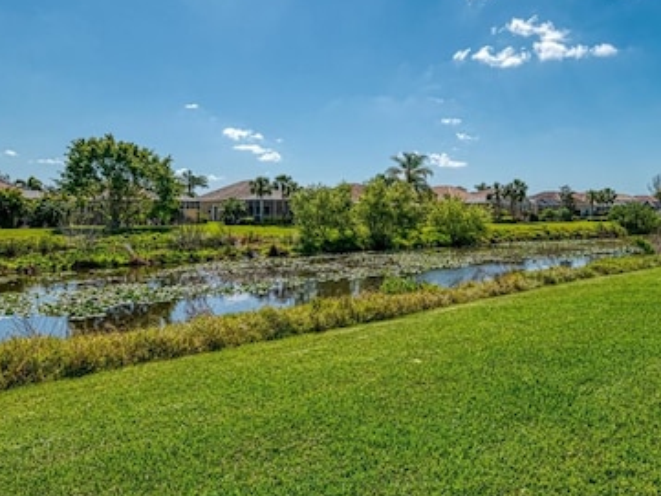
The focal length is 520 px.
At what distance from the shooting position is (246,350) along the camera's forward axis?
10.3m

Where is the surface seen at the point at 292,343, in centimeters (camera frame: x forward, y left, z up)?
(1069, 70, -189)

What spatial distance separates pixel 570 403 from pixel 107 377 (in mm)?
7031

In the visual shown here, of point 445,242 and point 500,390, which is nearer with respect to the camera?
point 500,390

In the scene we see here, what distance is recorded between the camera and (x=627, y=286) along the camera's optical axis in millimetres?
14232

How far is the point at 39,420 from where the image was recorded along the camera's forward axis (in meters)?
7.03

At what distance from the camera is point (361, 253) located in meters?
39.0

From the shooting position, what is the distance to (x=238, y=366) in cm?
882

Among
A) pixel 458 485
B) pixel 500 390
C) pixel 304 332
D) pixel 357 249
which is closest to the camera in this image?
pixel 458 485

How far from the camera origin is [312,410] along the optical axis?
6496 mm

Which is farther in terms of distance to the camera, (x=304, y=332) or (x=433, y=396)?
(x=304, y=332)

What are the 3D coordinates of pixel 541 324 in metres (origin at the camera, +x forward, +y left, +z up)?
(10.00, -4.24, -1.54)

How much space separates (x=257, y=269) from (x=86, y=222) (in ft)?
96.1

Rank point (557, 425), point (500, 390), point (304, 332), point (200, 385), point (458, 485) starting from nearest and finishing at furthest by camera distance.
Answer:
1. point (458, 485)
2. point (557, 425)
3. point (500, 390)
4. point (200, 385)
5. point (304, 332)

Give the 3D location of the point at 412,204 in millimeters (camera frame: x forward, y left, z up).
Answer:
(45598, -7551, 3923)

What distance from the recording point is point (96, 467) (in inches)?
218

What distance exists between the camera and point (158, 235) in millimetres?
41874

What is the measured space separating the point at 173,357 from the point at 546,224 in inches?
2744

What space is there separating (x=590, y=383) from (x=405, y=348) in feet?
10.5

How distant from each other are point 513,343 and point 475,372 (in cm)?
173

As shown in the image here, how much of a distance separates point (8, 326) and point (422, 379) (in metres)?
14.6

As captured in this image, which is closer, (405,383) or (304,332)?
(405,383)

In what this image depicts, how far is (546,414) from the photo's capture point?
19.0 ft
